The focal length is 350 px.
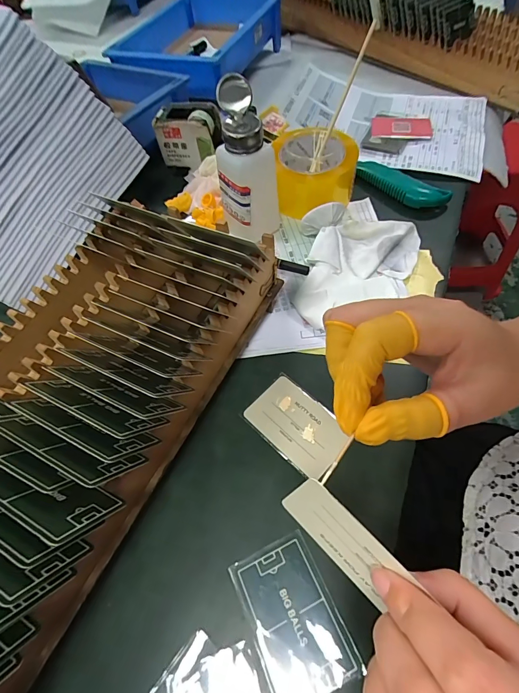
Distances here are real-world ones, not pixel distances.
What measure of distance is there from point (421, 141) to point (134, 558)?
1.969 feet

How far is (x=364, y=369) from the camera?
161mm

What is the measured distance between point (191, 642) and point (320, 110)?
24.97 inches

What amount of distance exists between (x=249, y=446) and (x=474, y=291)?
48.69 inches

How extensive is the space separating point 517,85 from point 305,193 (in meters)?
0.390

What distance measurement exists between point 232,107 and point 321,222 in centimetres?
14.4

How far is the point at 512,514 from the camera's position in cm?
32.1

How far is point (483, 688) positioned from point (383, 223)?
0.398 metres

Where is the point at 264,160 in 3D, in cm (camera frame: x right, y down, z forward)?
(0.5, -19.1, 35.8)

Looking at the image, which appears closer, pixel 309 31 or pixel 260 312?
pixel 260 312

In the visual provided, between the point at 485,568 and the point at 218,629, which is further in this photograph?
the point at 485,568

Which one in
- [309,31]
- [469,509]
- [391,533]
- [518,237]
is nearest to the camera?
[391,533]

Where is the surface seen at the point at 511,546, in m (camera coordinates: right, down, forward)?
(0.221, 0.176, 0.307)

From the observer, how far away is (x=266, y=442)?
30.1cm

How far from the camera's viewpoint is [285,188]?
0.427 meters

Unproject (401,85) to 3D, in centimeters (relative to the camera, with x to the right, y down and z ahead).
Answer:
(23.3, -42.7, 57.2)

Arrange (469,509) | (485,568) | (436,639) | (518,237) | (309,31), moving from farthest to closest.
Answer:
(518,237), (309,31), (469,509), (485,568), (436,639)

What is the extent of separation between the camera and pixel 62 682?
0.733ft

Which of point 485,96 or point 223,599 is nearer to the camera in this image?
point 223,599

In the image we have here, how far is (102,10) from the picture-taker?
0.811m

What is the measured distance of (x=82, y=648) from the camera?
233mm

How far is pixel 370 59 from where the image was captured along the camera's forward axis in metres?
0.609

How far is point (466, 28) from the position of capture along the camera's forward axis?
563 millimetres
